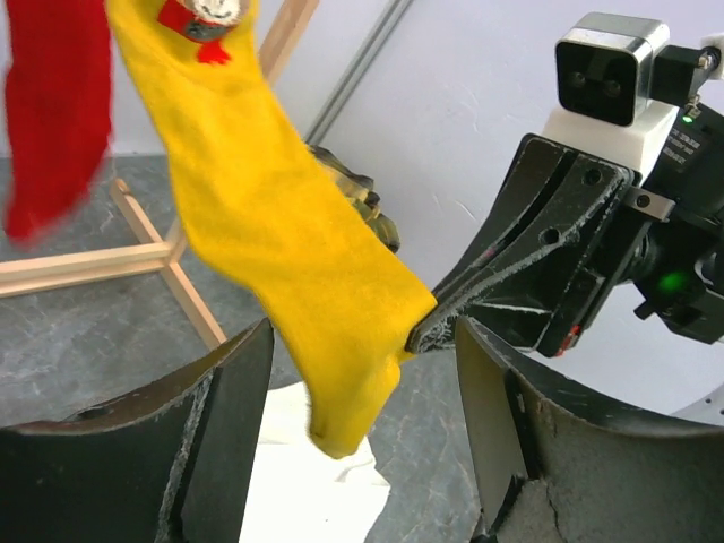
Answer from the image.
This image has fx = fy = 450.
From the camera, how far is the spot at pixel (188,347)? Roughly 49.3 centimetres from the viewpoint.
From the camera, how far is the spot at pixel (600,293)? Roughly 22.1 centimetres from the viewpoint.
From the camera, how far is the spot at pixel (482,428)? Roughly 11.3 centimetres from the viewpoint.
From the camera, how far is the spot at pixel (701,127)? Roughly 23.3 centimetres from the viewpoint.
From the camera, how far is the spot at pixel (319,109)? Roughly 93.9 centimetres from the viewpoint.
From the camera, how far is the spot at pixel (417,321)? Roughly 19.4 centimetres from the viewpoint.
